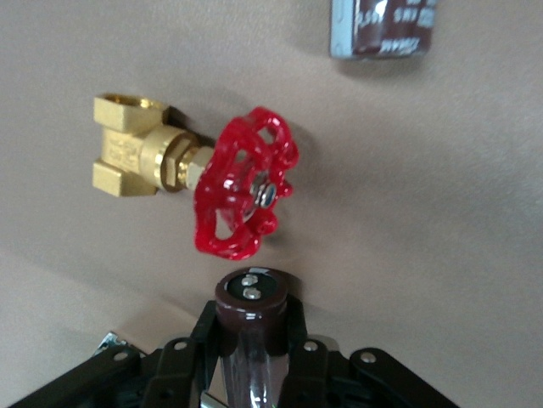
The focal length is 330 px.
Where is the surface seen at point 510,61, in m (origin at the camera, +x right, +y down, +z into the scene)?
(0.079, -0.049, 0.109)

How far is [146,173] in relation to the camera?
115 mm

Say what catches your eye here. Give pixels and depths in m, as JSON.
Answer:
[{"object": "red-handled brass valve", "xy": [199, 183], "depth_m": 0.089}]

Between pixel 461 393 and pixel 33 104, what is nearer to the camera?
pixel 33 104

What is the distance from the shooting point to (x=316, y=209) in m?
0.138

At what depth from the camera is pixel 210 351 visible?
133 mm

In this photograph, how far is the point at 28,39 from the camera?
129 mm

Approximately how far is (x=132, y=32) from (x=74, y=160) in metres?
0.062

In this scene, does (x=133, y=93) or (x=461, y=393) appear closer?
(x=133, y=93)

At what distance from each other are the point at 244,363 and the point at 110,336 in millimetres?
92

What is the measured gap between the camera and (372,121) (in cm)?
12.2

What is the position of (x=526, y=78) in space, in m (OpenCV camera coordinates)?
(0.085, -0.043, 0.110)

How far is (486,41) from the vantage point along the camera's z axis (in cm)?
10.8

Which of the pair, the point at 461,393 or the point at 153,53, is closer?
the point at 153,53

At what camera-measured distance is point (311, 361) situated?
0.109 meters

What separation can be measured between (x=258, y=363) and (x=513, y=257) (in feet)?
0.369

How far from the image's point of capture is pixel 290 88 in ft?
0.400

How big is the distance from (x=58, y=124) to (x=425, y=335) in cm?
18.9
